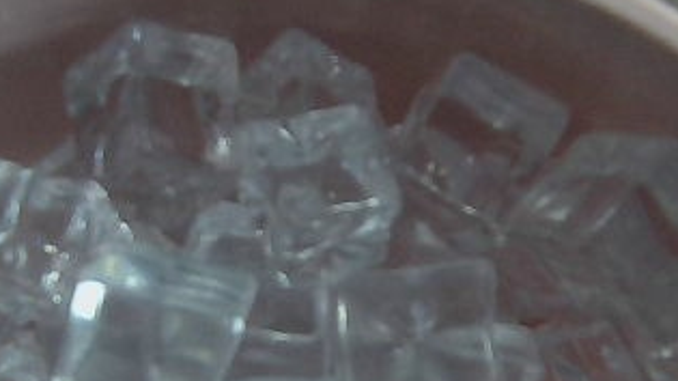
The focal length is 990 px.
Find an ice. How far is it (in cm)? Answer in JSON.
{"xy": [153, 326], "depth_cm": 14.1}
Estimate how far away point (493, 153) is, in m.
0.149
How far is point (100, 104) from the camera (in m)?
0.151
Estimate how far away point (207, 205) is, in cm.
14.7
